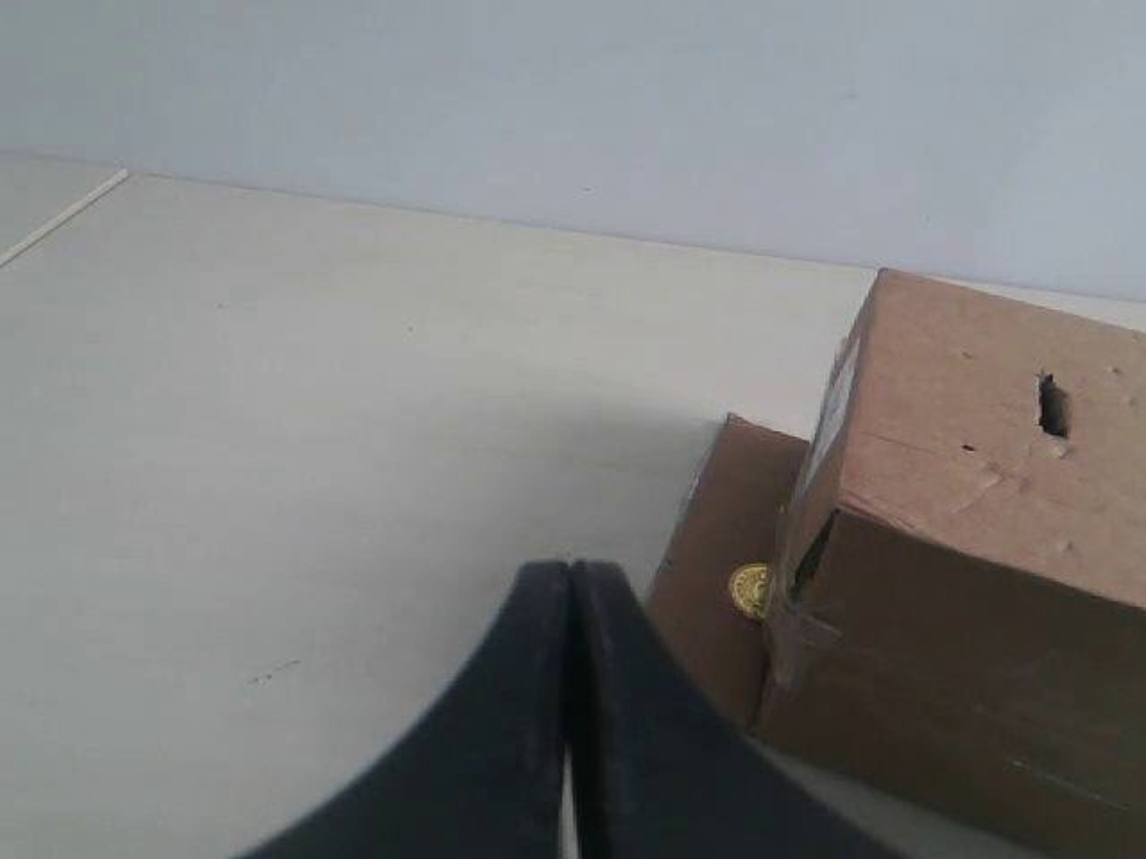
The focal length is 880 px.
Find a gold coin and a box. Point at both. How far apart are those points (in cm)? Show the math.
Gold coin: pixel (749, 580), depth ≈ 38.0 cm
Box: pixel (957, 618), depth ≈ 26.6 cm
Difference across the image ≈ 4.1 cm
Depth difference = 38.0 - 26.6 = 11.4 cm
Total distance = √(difference across the image² + depth difference²) = √(4.1² + 11.4²) = 12.1 cm
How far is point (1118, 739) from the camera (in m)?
0.264
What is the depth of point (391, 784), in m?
0.067
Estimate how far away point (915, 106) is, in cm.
61.5
